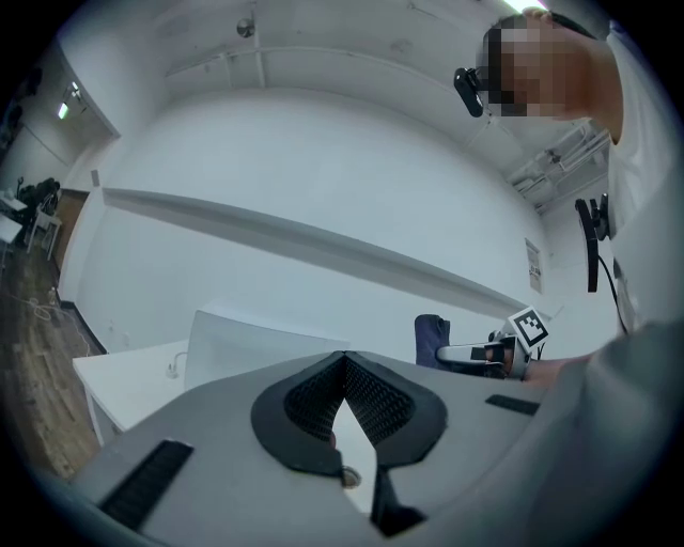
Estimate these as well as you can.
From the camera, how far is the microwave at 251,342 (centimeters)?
36.0

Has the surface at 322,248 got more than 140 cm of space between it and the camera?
No.

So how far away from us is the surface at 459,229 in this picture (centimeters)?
98.7

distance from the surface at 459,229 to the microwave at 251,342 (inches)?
52.2

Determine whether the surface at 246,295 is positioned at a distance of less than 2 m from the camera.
Yes.

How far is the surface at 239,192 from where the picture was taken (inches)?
31.7

